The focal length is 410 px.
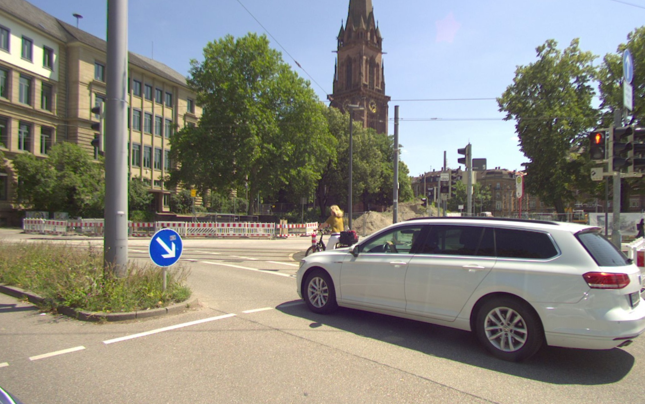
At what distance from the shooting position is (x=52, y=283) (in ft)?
24.2

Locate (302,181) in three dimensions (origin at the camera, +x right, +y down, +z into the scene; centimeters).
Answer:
(-223, -224, 4694)

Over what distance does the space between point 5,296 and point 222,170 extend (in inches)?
1367

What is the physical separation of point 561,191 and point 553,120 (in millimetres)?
8249

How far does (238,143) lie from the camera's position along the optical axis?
143ft

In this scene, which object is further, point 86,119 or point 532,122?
point 86,119

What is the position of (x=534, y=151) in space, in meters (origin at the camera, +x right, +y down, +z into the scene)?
(22.51, -5.21, 42.41)

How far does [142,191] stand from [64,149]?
8.84 m

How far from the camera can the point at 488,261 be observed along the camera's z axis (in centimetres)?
428

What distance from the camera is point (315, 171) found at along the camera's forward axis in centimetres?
4867

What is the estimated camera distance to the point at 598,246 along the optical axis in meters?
3.71

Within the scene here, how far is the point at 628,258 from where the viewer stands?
3501mm

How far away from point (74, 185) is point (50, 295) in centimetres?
3515

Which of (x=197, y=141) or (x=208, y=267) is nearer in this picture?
(x=208, y=267)

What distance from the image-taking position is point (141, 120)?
5439 cm

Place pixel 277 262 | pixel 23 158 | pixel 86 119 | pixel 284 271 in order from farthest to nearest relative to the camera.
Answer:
pixel 86 119 > pixel 23 158 > pixel 277 262 > pixel 284 271

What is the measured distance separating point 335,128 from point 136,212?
2574cm

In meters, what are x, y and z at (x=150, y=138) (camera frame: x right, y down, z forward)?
(-22.76, -8.21, 55.85)

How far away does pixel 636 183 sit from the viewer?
40.1 metres

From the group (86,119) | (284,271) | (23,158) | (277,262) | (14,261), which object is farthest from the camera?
(86,119)

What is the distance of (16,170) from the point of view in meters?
39.8

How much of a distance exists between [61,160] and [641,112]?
188 feet

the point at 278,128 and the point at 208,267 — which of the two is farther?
the point at 278,128
